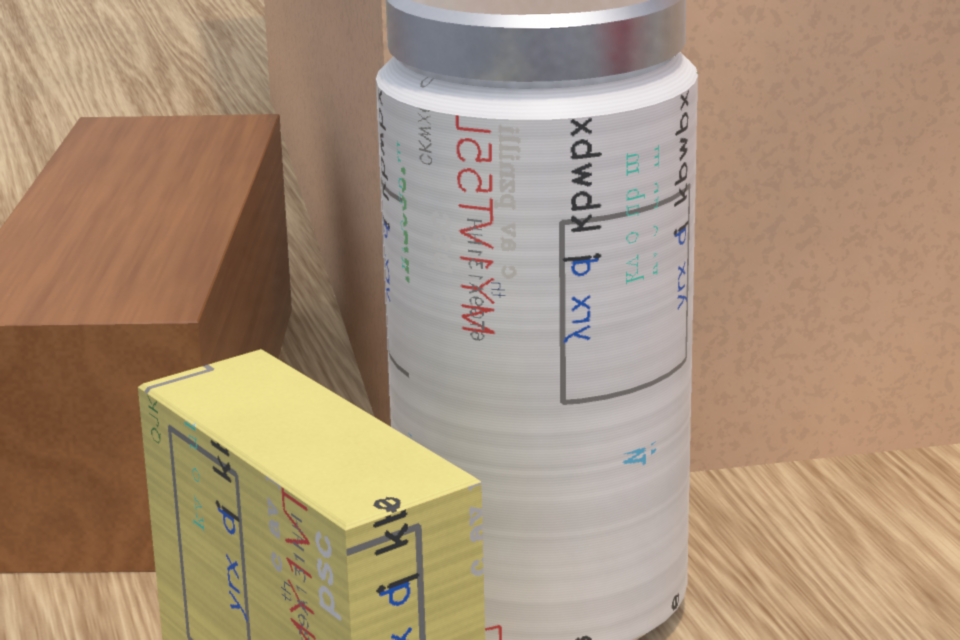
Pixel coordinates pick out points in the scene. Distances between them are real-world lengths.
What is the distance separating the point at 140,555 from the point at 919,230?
0.219 m

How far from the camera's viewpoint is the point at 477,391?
0.418 meters

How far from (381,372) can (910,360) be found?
0.144 meters

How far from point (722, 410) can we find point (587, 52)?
16.4cm

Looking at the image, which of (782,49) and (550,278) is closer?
(550,278)

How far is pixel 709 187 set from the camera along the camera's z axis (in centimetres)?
50.4

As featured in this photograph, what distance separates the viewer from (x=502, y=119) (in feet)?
1.291

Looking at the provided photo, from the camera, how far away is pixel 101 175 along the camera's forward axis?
56.9 cm

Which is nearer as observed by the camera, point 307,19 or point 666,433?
point 666,433

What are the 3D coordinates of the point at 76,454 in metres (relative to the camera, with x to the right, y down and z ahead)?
(-0.098, 0.033, 0.478)

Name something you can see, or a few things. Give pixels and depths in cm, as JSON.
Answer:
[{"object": "jar", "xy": [548, 292], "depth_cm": 40.7}]

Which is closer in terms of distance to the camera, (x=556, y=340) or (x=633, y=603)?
(x=556, y=340)

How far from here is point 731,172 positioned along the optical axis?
19.84 inches

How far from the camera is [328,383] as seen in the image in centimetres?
59.4

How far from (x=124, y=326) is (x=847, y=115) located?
0.190 meters

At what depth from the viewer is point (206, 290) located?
48.3 centimetres

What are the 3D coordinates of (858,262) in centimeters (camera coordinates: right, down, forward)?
(10.0, -1.5, 52.0)

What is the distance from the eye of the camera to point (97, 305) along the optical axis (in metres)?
0.475
